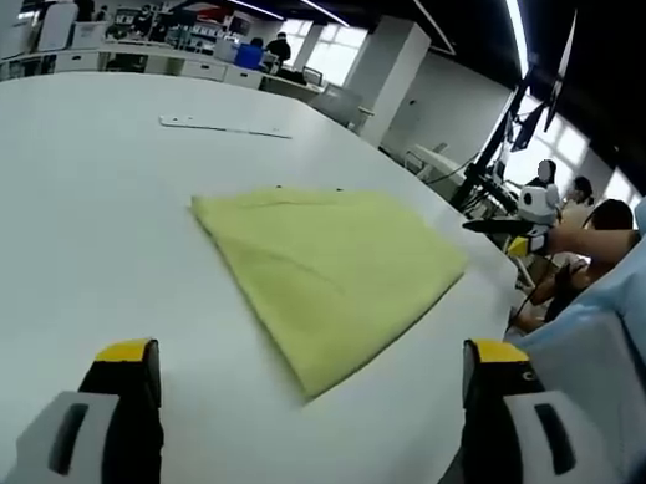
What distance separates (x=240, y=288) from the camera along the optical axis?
188mm

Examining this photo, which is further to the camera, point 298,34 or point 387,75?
point 298,34

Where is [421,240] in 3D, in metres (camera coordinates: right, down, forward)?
(0.159, -0.001, 0.405)

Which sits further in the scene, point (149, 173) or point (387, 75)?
point (387, 75)

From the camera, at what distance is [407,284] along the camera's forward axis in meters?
0.289

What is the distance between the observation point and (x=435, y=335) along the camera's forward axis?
241mm

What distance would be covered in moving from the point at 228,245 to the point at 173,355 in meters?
0.107

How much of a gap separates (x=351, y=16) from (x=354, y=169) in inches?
225.09

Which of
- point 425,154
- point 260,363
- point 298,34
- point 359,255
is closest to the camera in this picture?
point 260,363

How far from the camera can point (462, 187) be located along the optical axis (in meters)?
0.932

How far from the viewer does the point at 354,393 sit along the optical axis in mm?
158

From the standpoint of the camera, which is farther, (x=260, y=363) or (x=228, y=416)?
(x=260, y=363)

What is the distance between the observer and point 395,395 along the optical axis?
6.60 inches

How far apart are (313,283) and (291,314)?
0.139ft

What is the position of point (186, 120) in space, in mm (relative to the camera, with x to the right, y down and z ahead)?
(-253, -226, 402)

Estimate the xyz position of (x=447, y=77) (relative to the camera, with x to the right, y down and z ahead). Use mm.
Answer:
(2441, -3098, 3890)

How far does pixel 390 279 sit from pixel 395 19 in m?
4.907

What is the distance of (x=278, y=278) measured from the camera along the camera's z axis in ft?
0.691

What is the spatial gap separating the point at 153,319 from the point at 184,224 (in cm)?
10.2

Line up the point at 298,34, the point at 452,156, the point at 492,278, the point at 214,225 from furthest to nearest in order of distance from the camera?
1. the point at 298,34
2. the point at 452,156
3. the point at 492,278
4. the point at 214,225

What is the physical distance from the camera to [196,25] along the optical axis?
11.728ft

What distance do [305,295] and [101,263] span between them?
164mm

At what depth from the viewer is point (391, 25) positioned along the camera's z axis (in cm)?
322.4
